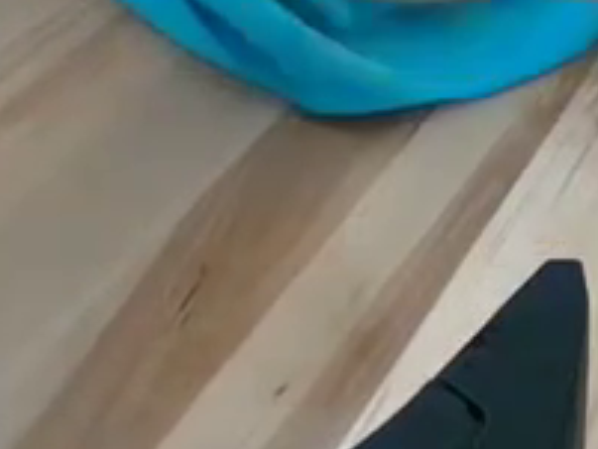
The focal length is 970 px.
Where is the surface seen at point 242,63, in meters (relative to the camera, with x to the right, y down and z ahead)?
(-0.020, -0.060, 0.373)

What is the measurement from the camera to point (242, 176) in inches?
14.00

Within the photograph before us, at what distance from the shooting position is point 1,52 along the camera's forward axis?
0.366 m

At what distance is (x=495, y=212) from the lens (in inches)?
14.42

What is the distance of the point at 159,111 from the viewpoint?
1.194 feet

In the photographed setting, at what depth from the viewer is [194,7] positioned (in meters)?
0.376

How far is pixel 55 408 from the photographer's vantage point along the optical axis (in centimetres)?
30.6

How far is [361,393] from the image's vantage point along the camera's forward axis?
0.321 meters

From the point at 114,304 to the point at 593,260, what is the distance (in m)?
0.171

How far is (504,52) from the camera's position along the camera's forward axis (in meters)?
0.402

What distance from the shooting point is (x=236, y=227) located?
345mm

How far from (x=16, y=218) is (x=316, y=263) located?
0.094 m

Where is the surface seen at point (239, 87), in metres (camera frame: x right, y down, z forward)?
(-0.021, -0.052, 0.376)

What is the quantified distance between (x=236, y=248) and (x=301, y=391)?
54 mm

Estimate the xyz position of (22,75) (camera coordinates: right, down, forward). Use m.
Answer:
(-0.092, -0.052, 0.362)

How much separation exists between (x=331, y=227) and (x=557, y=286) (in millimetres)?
257

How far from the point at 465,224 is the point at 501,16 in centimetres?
10.3
